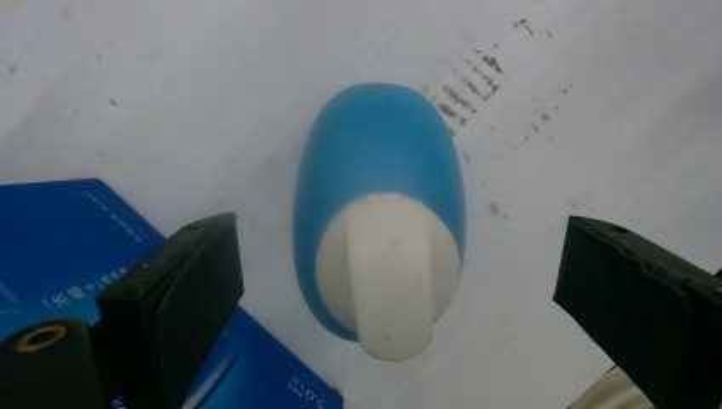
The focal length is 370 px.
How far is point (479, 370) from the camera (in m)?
0.291
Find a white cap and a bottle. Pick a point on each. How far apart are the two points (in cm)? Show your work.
White cap: at (389, 259), depth ≈ 7.5 cm
Bottle: at (380, 212), depth ≈ 8.1 cm
Difference in the image plane ≈ 1.0 cm
Depth difference = 8.1 - 7.5 = 0.6 cm
Straight-line distance = √(difference in the image plane² + depth difference²) = √(1.0² + 0.6²) = 1.2 cm
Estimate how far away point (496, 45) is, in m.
0.258
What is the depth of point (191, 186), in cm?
26.6
